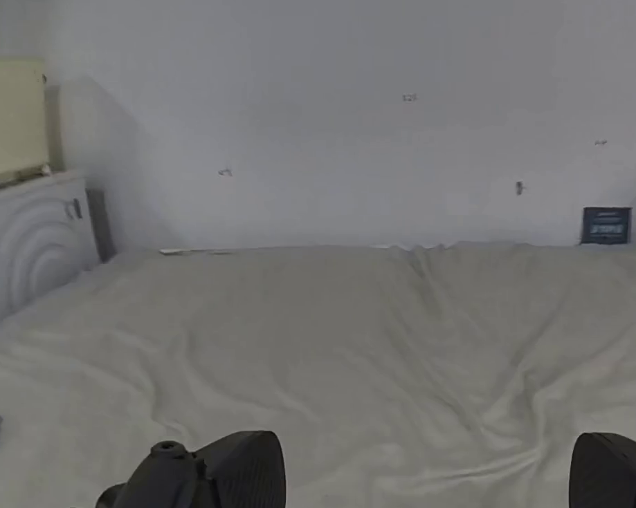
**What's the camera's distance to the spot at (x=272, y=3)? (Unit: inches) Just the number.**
45.1

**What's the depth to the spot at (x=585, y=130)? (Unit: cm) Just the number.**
97.2

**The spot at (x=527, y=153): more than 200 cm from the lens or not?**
No

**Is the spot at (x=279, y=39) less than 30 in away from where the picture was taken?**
No

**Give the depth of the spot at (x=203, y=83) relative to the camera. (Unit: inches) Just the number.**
50.9

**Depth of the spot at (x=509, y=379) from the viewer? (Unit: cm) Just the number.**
48.2

